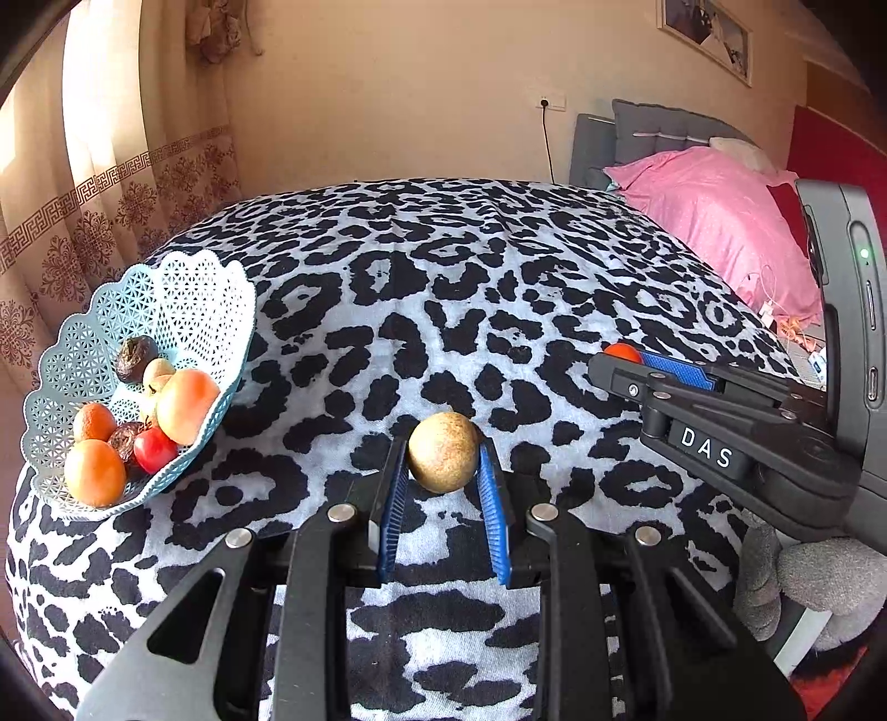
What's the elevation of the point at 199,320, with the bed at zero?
It's 1.7 cm up.

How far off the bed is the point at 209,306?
Its height is 2.5 cm.

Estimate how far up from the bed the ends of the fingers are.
I'd estimate 4.1 cm.

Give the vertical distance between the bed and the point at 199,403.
Its height is 4.1 cm.

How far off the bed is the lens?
The camera is at 16.1 cm.

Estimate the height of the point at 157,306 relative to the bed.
Its height is 3.0 cm.

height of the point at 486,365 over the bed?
Its height is 0.0 cm.

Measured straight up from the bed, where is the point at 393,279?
It's 0.0 cm up.

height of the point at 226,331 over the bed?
It's 1.8 cm up.

